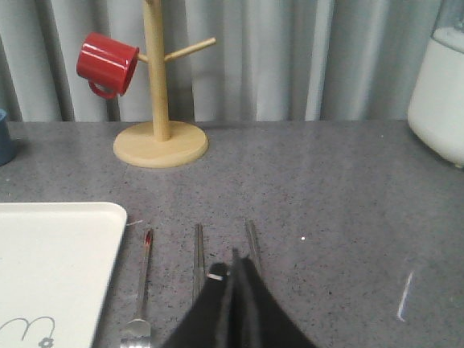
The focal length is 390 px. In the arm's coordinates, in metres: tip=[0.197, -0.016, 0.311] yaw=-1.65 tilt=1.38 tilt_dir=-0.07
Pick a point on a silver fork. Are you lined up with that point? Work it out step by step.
Silver fork: at (141, 298)
Going straight down, the gripper lands: below the picture
Offset right in the picture ~ -0.093 m
Offset up in the picture ~ 0.178 m
Picture right, in the arm's axes = (cos(yaw), sin(yaw)) = (cos(-1.65), sin(-1.65)) = (-0.079, -0.997)
Picture up, in the arm's axes = (-sin(yaw), cos(yaw)) = (0.997, -0.079)
Move = offset right * picture right + offset up * picture up = -0.093 * (-0.079, -0.997) + 0.178 * (0.997, -0.079) = (0.185, 0.079) m
Target = tip + move = (0.197, -0.016) + (0.185, 0.079) = (0.382, 0.063) m
Distance to move = sqrt(0.185**2 + 0.079**2) = 0.201 m
Lined up (within 0.02 m)? 0.201 >= 0.02, so no
